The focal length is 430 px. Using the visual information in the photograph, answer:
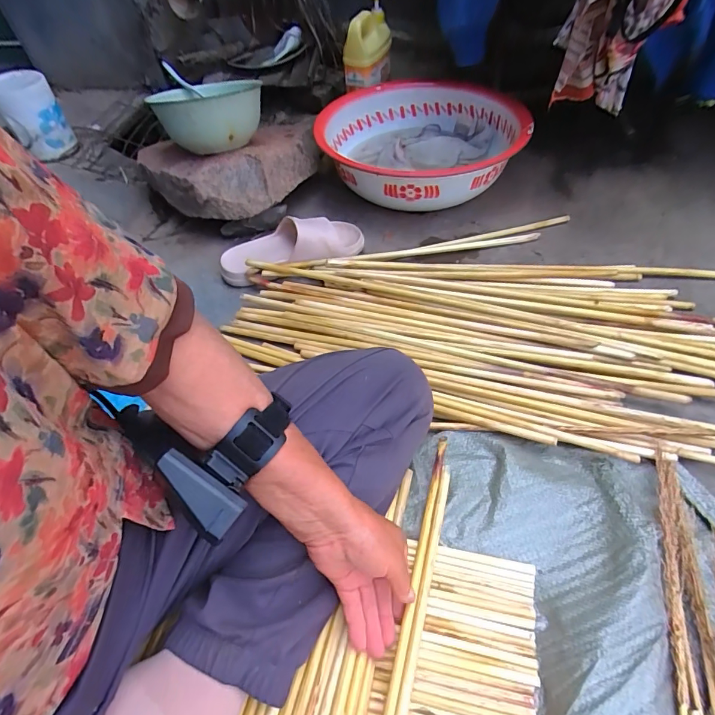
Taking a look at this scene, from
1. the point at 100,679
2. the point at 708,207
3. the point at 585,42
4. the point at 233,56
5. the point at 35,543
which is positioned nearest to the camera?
the point at 35,543

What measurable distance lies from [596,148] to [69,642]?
4.047 feet

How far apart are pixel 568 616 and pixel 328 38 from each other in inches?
52.78

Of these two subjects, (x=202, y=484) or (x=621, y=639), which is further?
(x=621, y=639)

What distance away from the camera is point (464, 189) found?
29.38 inches

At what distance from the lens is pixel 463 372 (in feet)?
1.838

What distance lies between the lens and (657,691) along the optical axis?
34.3cm

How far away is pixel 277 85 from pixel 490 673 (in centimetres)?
123.3

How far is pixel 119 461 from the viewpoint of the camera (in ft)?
1.013

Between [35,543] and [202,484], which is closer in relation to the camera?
[35,543]

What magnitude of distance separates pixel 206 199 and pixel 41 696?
70.7 cm

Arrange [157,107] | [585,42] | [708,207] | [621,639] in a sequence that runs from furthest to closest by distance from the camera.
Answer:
[708,207], [157,107], [585,42], [621,639]

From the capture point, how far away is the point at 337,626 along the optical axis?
1.274ft

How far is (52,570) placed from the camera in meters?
0.215

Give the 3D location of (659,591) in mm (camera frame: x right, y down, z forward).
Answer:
(268, 209, 381)

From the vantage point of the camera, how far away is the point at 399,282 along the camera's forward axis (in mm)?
660

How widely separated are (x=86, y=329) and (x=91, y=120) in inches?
42.43

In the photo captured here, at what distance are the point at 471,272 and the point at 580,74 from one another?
0.342 metres

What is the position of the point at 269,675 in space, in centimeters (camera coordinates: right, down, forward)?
(-6.9, 25.1, 33.8)

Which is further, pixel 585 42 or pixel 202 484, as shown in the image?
pixel 585 42

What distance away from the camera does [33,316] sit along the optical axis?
214 mm

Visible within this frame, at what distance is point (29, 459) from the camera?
0.655 feet

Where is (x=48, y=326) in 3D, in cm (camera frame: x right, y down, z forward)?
(-16.0, -1.6, 22.1)
